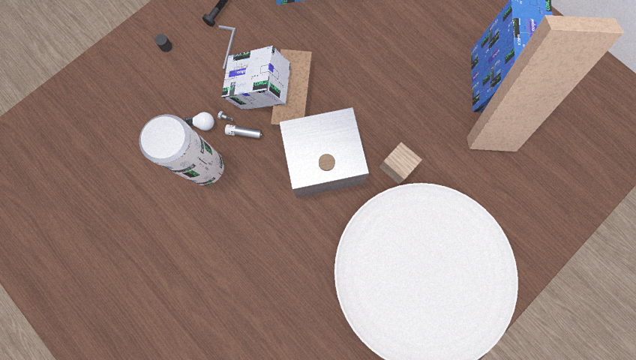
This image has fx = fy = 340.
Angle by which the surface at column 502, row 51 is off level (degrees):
90°
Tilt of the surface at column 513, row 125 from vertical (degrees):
19°
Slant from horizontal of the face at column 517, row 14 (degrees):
0°
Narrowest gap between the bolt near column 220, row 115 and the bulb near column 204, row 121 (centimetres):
0.6 cm
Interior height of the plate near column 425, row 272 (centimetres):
1.4 cm
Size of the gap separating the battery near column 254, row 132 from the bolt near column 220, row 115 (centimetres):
0.6 cm
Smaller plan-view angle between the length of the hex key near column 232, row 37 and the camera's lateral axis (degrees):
80°
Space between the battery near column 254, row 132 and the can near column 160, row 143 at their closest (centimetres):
2.8 cm
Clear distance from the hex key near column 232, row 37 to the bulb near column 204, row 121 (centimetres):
7.6 cm
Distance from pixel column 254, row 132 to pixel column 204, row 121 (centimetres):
7.0 cm
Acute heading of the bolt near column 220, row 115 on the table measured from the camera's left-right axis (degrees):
24°
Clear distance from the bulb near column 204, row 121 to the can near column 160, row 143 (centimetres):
2.5 cm
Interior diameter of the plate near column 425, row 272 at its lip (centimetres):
22.8 cm
